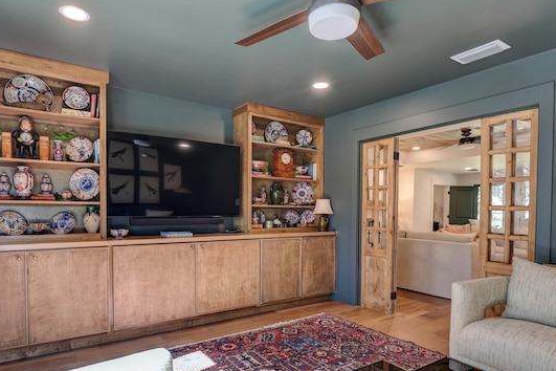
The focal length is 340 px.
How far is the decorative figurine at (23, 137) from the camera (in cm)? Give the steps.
Edge pixels: (25, 115), (25, 158)
Real span ≈ 36.1 cm
Span in pixels = 158 - 115 = 43 px
Distance = focal length · real span / span in pixels = 340 · 36.1 / 43 = 285.4 cm
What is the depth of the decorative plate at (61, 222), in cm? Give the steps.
Edge pixels: (49, 222), (75, 222)
Real span ≈ 24.0 cm
Span in pixels = 75 - 49 = 26 px
Distance = focal length · real span / span in pixels = 340 · 24.0 / 26 = 313.8 cm
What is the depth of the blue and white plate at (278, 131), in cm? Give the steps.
Edge pixels: (264, 132), (288, 132)
Real span ≈ 29.8 cm
Span in pixels = 288 - 264 = 24 px
Distance = focal length · real span / span in pixels = 340 · 29.8 / 24 = 422.2 cm
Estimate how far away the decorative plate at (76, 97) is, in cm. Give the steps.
Edge pixels: (62, 97), (90, 97)
Real span ≈ 25.5 cm
Span in pixels = 90 - 62 = 28 px
Distance = focal length · real span / span in pixels = 340 · 25.5 / 28 = 309.6 cm
